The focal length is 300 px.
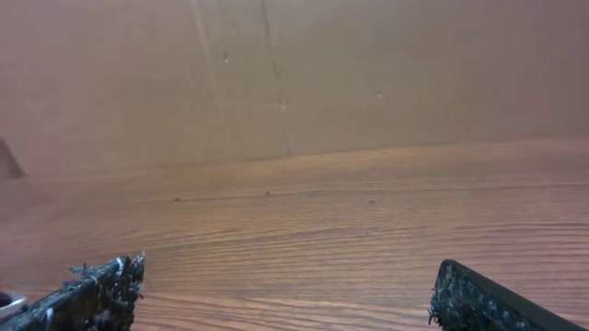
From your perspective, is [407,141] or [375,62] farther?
[407,141]

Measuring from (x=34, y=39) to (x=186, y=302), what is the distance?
72.6 cm

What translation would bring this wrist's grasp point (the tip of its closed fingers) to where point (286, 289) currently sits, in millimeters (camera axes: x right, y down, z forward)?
(-6, 103, 234)

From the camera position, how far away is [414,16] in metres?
0.508

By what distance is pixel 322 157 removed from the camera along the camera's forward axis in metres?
0.619

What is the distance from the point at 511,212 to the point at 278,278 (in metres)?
0.299

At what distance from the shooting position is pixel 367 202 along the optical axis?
0.446 meters

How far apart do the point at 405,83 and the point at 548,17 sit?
22.9 cm

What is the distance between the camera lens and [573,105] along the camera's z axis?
514mm

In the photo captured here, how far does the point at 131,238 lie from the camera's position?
1.561 ft

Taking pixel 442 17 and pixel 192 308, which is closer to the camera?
pixel 192 308

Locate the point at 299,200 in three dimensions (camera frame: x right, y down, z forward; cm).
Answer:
(1.2, 6.0, 48.6)

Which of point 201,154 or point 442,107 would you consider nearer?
point 442,107

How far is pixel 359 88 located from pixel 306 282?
38.5 cm

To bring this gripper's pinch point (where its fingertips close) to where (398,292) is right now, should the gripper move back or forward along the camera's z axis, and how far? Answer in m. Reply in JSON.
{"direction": "forward", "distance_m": 0.203}

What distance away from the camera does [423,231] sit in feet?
1.211

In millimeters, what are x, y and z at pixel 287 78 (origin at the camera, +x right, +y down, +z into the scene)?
(-9, -170, 595)

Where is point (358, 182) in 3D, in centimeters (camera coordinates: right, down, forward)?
(11.2, 3.1, 50.4)

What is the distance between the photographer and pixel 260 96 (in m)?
0.620

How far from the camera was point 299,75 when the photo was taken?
0.587m

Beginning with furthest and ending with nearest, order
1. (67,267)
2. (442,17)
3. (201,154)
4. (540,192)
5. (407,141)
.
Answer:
1. (201,154)
2. (407,141)
3. (442,17)
4. (67,267)
5. (540,192)

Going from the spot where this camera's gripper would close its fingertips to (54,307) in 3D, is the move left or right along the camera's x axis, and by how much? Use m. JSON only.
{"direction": "left", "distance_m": 0.050}

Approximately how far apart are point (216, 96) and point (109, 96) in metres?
0.270

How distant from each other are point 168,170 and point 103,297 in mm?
685

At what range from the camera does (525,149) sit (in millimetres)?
500

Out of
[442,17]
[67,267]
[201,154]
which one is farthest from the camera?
[201,154]

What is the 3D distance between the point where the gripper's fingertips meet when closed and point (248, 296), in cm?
26.3
